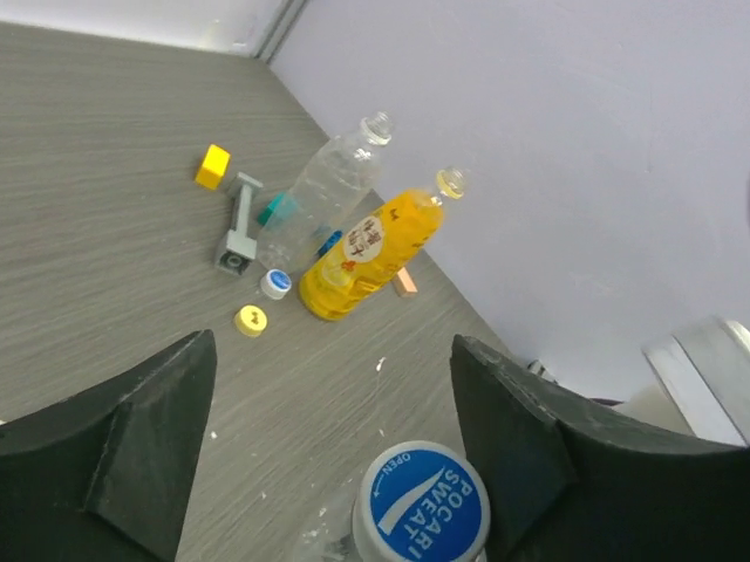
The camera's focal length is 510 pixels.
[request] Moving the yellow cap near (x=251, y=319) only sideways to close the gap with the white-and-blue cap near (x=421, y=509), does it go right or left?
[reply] right
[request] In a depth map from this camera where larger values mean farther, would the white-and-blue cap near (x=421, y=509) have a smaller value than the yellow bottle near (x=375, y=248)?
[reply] yes
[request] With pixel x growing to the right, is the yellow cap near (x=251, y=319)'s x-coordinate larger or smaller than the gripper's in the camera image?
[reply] smaller
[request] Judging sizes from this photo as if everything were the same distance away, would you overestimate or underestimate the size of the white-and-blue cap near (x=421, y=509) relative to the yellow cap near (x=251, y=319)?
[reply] overestimate
